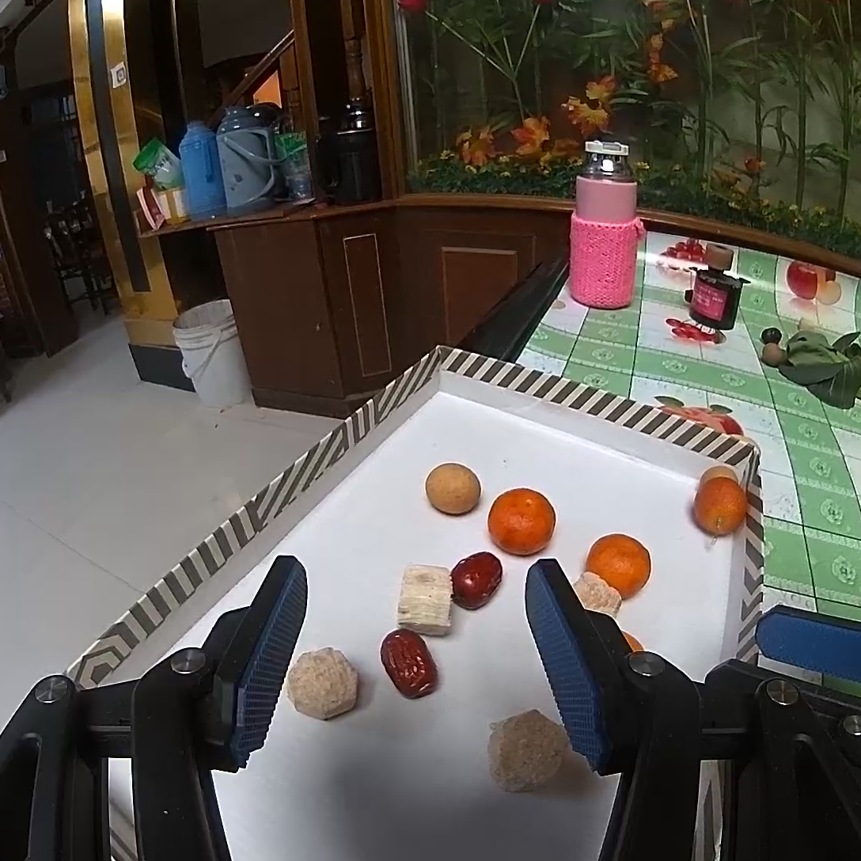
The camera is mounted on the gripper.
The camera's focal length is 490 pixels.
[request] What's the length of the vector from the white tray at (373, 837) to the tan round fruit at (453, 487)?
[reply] 6.5 inches
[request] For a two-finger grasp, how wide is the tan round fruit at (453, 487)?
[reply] 1.1 inches
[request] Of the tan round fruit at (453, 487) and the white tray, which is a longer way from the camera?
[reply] the tan round fruit
